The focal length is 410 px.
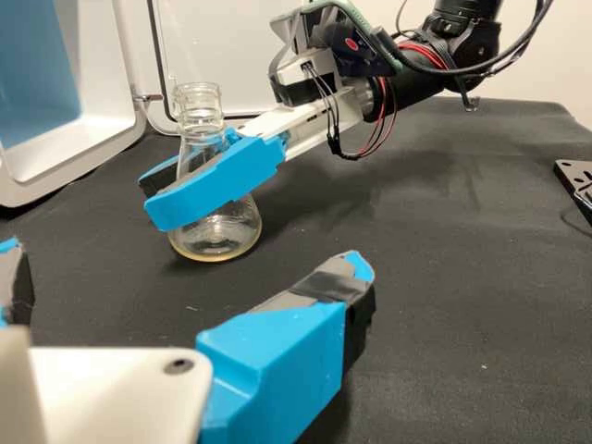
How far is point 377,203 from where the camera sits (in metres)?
0.428

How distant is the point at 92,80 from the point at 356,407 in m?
0.532

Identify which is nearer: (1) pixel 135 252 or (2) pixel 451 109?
(1) pixel 135 252

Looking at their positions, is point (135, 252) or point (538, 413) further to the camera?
point (135, 252)

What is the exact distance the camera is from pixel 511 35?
0.705 m

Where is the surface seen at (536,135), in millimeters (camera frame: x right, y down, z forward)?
(347, -126, 599)

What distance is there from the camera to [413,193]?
17.55 inches

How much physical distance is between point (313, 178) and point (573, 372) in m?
0.309

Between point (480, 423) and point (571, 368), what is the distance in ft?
0.249

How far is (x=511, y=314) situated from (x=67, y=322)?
30.2 centimetres

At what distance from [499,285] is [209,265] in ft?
0.736

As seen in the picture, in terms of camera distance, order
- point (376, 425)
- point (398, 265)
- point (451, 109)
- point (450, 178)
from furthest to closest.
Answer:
1. point (451, 109)
2. point (450, 178)
3. point (398, 265)
4. point (376, 425)

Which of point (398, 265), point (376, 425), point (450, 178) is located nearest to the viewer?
point (376, 425)

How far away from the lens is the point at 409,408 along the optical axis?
0.226 m

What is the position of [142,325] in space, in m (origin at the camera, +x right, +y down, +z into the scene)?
(-0.102, 0.068, 0.281)

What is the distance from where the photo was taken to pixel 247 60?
1.905 ft

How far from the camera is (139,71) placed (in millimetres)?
551

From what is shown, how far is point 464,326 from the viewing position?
27.7 centimetres

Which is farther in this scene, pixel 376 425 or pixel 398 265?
pixel 398 265

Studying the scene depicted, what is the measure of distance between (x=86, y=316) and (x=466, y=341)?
0.254 meters

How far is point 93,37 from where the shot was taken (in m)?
0.528

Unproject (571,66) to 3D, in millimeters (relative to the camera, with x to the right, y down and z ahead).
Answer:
(474, -269, 718)

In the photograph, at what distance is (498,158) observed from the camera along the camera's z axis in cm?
52.8
